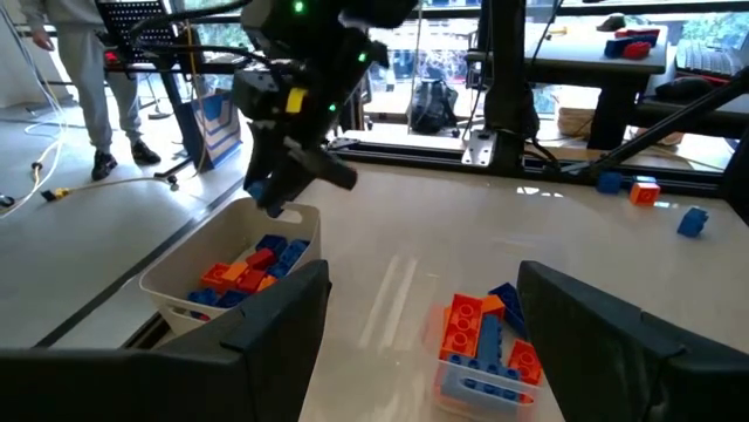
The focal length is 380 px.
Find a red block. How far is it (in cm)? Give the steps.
Pixel: (464, 321)
Edges: (447, 325), (478, 332)
Span in pixels = √((478 - 447)² + (332 - 325)²) = 32 px
Real span ≈ 3.0 cm
Distance = focal length × real span / span in pixels = 380 × 3.0 / 32 = 35.6 cm
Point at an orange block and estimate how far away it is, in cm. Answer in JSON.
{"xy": [646, 191], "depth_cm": 60.8}
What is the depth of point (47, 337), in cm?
155.0
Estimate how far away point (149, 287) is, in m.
0.40
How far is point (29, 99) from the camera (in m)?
3.89
